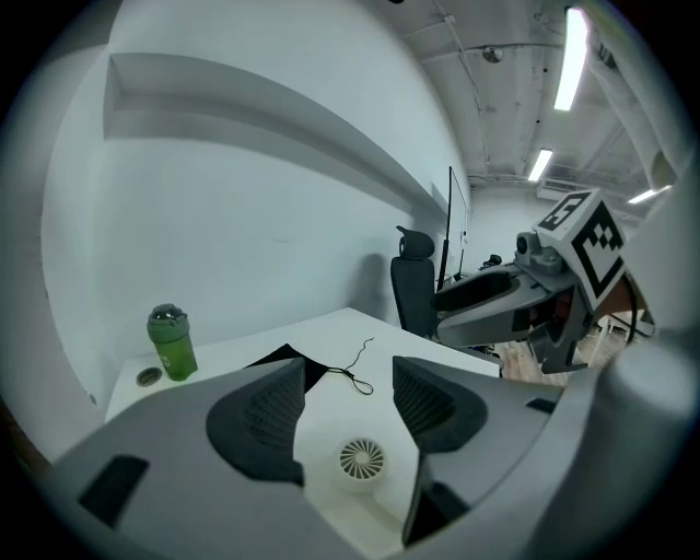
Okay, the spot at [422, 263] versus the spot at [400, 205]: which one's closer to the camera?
spot at [422, 263]

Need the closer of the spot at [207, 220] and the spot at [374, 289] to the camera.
spot at [207, 220]

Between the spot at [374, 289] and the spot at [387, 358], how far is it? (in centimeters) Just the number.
63.1

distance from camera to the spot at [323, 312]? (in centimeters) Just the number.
73.4

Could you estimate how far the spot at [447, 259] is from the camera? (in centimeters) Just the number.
111.0

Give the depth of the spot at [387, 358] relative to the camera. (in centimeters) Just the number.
39.9

